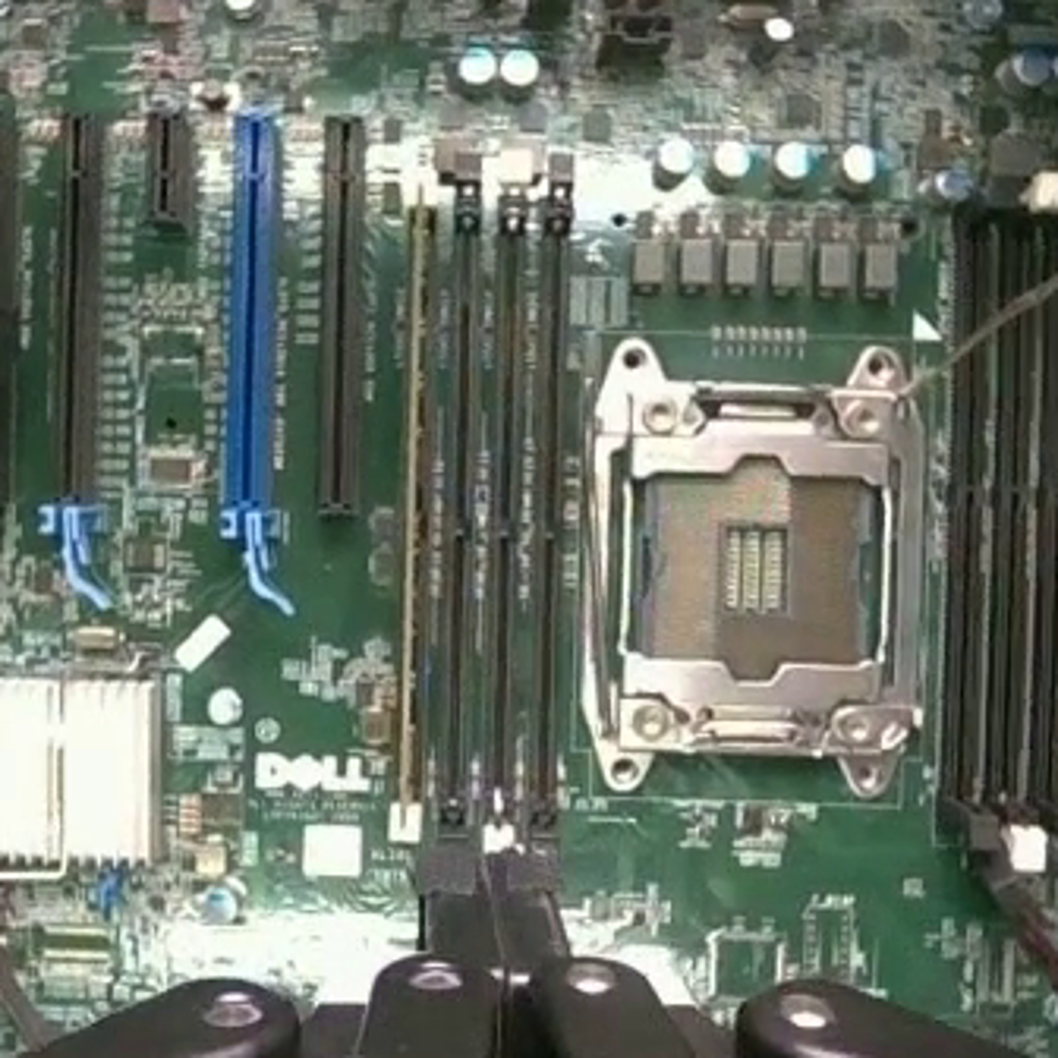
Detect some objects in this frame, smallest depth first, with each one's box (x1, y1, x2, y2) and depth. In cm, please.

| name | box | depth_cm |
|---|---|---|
| blue expansion slot | [220, 110, 296, 617] | 27.6 |
| black RAM slot | [982, 230, 1027, 800] | 28.2 |
| black RAM slot | [145, 110, 195, 233] | 28.2 |
| black RAM slot | [941, 224, 989, 809] | 28.2 |
| black RAM slot | [318, 117, 368, 516] | 28.3 |
| black expansion slot | [482, 186, 529, 794] | 28.3 |
| silver CPU socket | [583, 337, 926, 797] | 28.5 |
| black expansion slot | [435, 157, 485, 825] | 28.5 |
| black RAM slot | [50, 117, 107, 498] | 28.8 |

